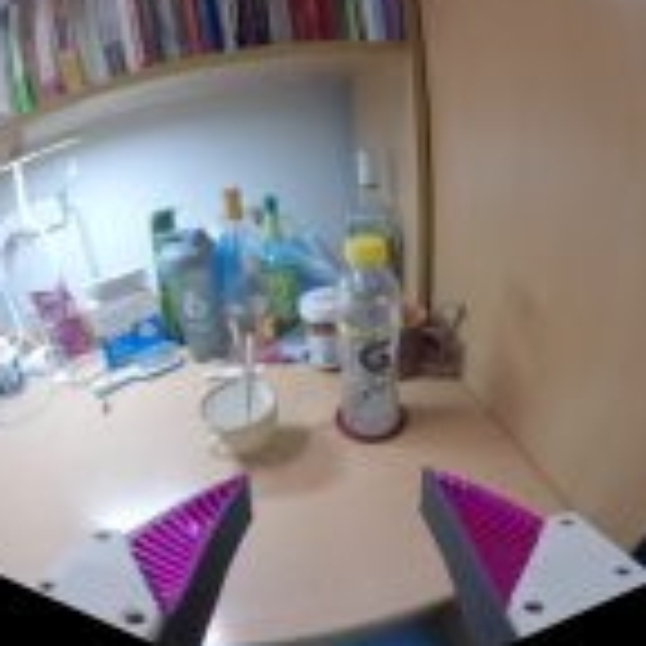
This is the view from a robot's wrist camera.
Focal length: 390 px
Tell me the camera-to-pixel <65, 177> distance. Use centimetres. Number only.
69.5
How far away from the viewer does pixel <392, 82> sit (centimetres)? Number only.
51.9
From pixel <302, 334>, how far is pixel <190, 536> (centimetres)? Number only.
61.3
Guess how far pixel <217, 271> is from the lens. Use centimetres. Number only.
65.6
